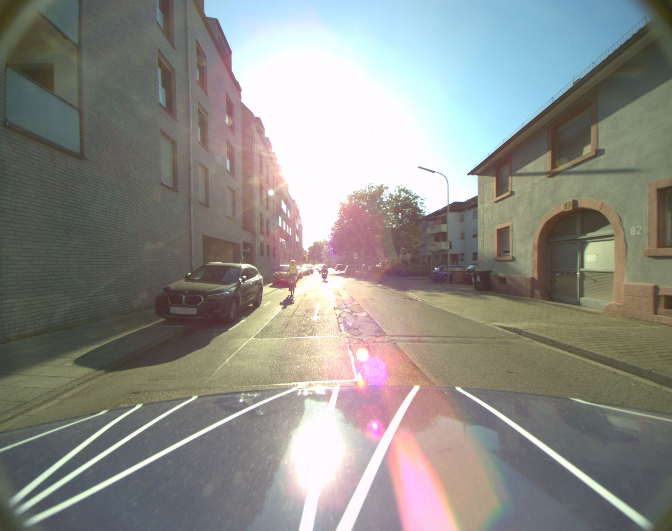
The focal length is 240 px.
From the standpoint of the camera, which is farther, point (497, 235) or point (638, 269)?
point (497, 235)

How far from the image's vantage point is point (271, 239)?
26.9 m

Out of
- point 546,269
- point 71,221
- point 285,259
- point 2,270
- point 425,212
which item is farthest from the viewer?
point 425,212

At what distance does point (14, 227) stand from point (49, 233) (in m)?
0.59

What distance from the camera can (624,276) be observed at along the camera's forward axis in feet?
20.1

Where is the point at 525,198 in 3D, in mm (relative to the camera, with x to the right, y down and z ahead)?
(7783, -2884, 9740)

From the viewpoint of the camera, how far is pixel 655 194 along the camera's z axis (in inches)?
215

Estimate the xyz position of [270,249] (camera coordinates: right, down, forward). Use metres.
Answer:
(-7.51, -2.04, 26.35)

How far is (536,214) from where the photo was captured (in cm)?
920

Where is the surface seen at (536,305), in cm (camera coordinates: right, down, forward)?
(728, 135, 864)

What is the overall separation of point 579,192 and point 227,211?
652 inches

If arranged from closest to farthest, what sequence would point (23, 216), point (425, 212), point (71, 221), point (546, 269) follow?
point (23, 216), point (71, 221), point (546, 269), point (425, 212)

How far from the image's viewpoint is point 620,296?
6.23m

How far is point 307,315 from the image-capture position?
26.0ft

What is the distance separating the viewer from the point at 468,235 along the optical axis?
3545 cm

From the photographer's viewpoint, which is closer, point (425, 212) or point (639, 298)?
point (639, 298)

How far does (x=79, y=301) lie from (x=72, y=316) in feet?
1.24

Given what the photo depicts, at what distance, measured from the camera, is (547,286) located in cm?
907

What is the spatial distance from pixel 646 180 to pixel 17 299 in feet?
45.5

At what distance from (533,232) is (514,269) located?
6.20 ft

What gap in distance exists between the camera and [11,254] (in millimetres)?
4486

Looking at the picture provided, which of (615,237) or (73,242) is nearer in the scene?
(73,242)

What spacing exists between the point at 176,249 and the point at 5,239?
5136 mm
